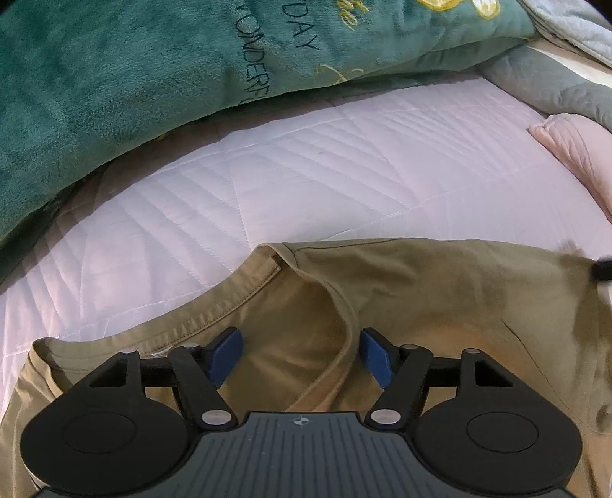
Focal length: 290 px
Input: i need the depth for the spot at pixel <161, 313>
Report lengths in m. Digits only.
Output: 0.153
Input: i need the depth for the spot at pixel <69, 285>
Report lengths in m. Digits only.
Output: 0.159
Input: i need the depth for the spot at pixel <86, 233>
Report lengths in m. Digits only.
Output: 0.184
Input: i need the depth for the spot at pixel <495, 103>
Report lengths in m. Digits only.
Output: 0.347
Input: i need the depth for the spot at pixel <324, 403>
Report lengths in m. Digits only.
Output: 0.124
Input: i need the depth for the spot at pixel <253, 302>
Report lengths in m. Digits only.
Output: 0.148
